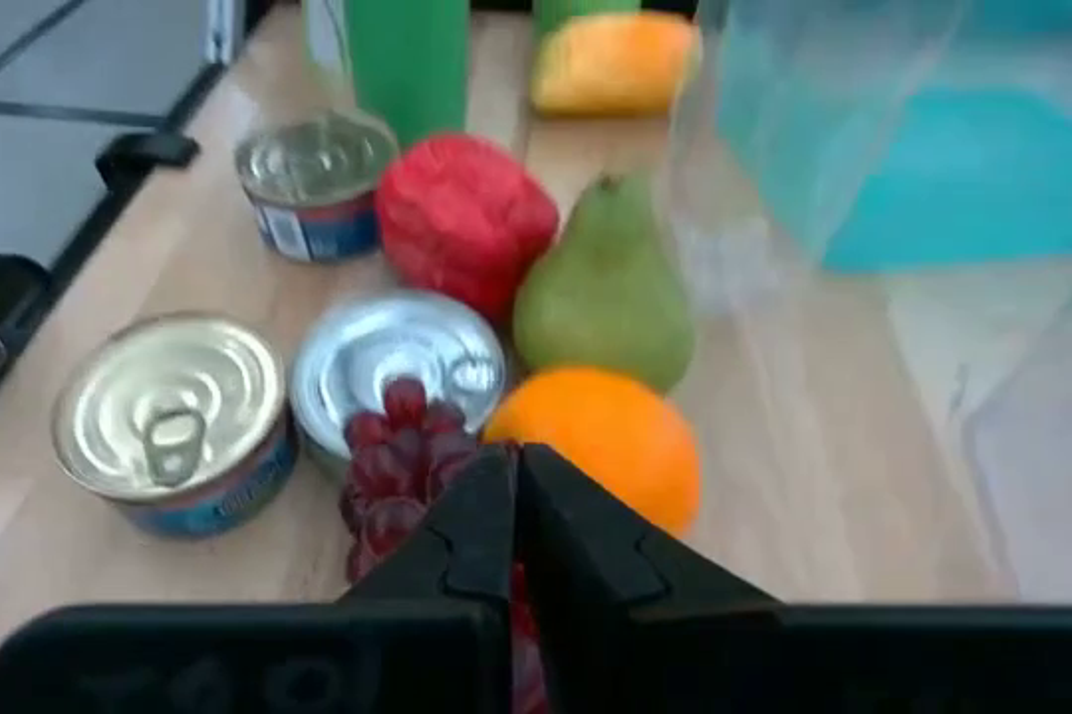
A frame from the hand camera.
width of the can at column 175, row 421 in scene (cm) ... 8
viewer distance to the can at column 175, row 421 (cm) ... 24
